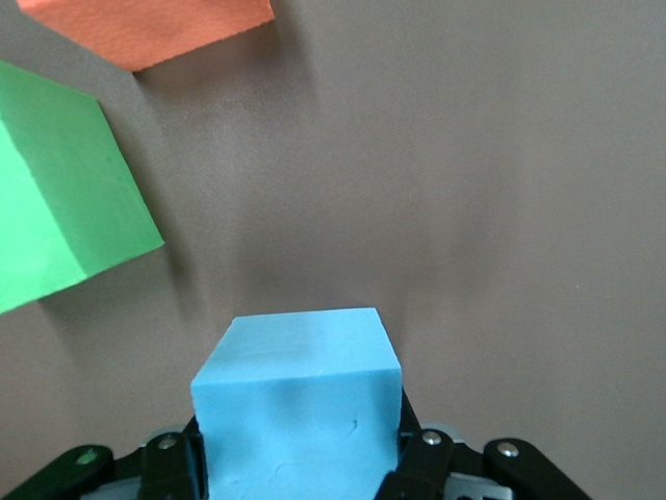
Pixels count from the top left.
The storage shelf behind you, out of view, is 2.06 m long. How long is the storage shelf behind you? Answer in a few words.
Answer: 2.06 m
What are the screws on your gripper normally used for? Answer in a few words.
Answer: holding parts together
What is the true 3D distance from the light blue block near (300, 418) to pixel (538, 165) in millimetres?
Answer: 137
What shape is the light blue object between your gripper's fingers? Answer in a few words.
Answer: roughly a cube
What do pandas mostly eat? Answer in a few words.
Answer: bamboo
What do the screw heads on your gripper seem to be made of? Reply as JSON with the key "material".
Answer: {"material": "metal"}
